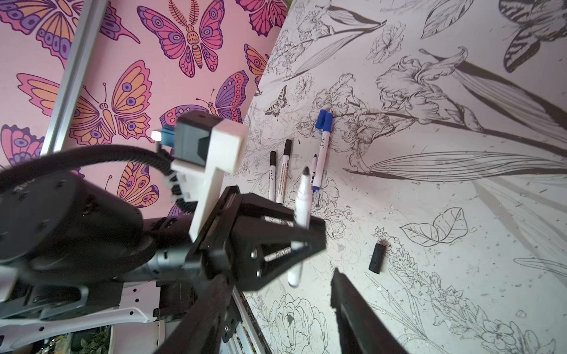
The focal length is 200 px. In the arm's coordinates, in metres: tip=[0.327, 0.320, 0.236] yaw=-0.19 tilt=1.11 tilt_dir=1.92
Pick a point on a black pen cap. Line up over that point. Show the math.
Black pen cap: at (288, 142)
Where the gripper would land: (411, 270)
Error right in the image ~ -0.179 m
Error up in the image ~ 0.241 m
Image right, in the arm's axes = (cos(yaw), sin(yaw)) = (cos(-0.19), sin(-0.19)) = (0.982, -0.189)
Image up, in the arm's axes = (-sin(yaw), cos(yaw)) = (0.189, 0.982)
Move = error right * image right + error up * image up = -0.179 * (0.982, -0.189) + 0.241 * (0.189, 0.982) = (-0.130, 0.270) m
Target = tip + move = (0.327, 0.320) + (-0.130, 0.270) = (0.197, 0.590) m
Length of the move = sqrt((-0.130)**2 + 0.270**2) = 0.300 m
Lined up to begin with (within 0.02 m)? 0.300 >= 0.02, so no
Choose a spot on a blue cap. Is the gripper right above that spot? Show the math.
Blue cap: at (319, 123)
Where the gripper would land: (411, 270)
Error right in the image ~ -0.094 m
Error up in the image ~ 0.243 m
Image right, in the arm's axes = (cos(yaw), sin(yaw)) = (cos(-0.19), sin(-0.19)) = (0.982, -0.189)
Image up, in the arm's axes = (-sin(yaw), cos(yaw)) = (0.189, 0.982)
Move = error right * image right + error up * image up = -0.094 * (0.982, -0.189) + 0.243 * (0.189, 0.982) = (-0.046, 0.256) m
Target = tip + move = (0.327, 0.320) + (-0.046, 0.256) = (0.281, 0.576) m
Length of the move = sqrt((-0.046)**2 + 0.256**2) = 0.260 m
Lined up (within 0.02 m)? 0.260 >= 0.02, so no
